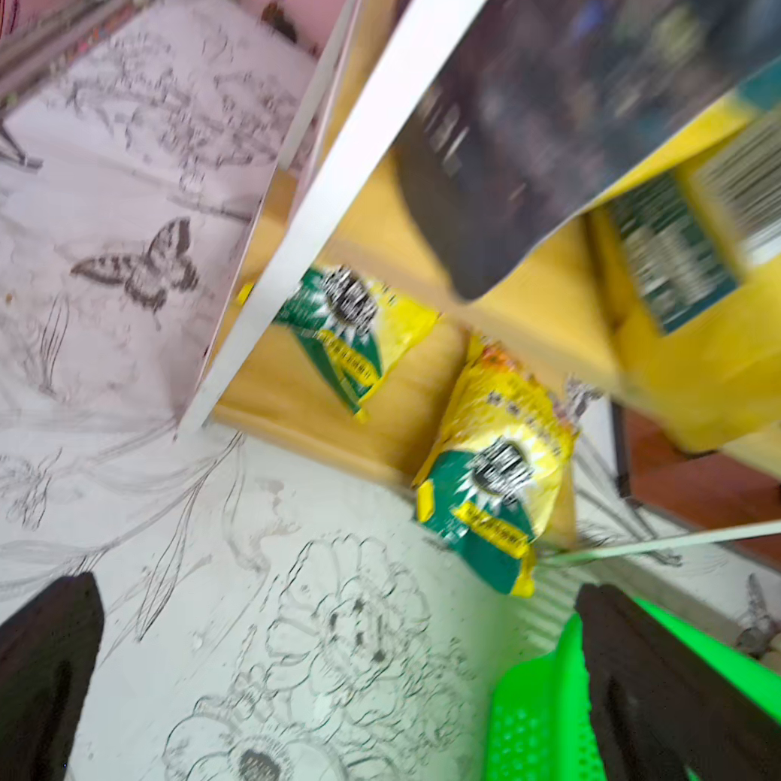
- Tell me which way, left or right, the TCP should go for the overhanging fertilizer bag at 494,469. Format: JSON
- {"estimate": "right"}
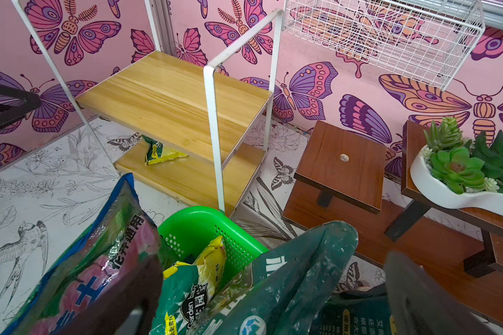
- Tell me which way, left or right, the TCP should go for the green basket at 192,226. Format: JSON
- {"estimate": "left"}
